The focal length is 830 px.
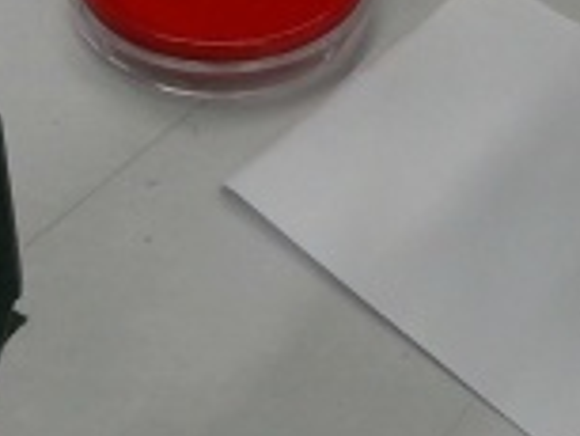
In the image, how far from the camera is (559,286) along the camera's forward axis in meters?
0.176

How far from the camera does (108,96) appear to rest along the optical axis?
0.200 metres

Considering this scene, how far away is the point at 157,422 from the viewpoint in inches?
6.11

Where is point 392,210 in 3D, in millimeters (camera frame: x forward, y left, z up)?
(185, -23, 2)

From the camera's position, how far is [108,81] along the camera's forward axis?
0.203m

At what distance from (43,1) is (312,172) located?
0.291ft

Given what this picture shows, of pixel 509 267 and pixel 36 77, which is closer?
pixel 509 267

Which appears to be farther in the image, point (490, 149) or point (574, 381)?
point (490, 149)

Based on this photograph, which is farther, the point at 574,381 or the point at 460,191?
the point at 460,191

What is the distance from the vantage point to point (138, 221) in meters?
0.180

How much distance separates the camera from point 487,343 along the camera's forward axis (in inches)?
6.61

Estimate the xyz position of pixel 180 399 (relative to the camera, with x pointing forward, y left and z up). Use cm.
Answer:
(15.8, 2.1, -3.5)

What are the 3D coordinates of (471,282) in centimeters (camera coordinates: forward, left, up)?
(17.6, -3.8, -1.4)

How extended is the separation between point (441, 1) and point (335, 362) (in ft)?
0.359

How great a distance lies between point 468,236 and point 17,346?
0.098 m

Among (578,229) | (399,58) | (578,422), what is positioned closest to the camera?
(578,422)

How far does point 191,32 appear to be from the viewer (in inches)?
7.60

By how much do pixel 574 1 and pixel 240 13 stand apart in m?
0.093

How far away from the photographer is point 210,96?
0.658 ft

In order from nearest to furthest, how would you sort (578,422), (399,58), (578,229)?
(578,422) < (578,229) < (399,58)

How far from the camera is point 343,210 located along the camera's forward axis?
18.3 centimetres

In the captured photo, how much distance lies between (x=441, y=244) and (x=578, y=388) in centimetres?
4.1

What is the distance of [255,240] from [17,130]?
64 millimetres
